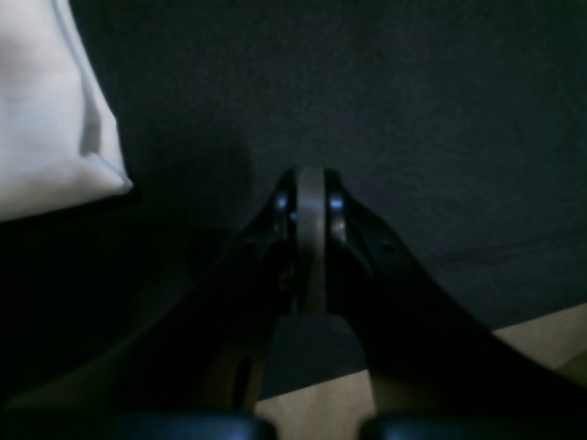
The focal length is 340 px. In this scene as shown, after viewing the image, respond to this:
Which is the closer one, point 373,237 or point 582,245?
point 373,237

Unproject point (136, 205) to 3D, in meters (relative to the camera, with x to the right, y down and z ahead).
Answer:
(-0.066, -0.006, 0.148)

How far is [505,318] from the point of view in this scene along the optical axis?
8.08 inches

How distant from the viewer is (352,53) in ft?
0.505

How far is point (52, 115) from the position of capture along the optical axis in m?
0.132

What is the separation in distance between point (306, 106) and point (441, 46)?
0.076m

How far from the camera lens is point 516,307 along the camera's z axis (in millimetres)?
205

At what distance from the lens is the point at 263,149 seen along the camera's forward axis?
154 mm

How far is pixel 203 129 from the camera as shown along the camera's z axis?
0.483 feet

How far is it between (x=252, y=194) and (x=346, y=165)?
0.048 meters

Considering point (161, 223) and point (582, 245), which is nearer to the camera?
point (161, 223)

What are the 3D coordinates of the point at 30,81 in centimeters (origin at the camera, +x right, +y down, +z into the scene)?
(-9.6, -5.1, 12.9)

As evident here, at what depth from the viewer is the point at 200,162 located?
5.90 inches

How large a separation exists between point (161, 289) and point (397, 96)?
145mm

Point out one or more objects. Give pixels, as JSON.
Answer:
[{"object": "floor", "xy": [535, 342]}]

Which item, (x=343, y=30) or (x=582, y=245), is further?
(x=582, y=245)

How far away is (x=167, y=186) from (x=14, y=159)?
0.176 ft

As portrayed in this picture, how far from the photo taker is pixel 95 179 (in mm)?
138
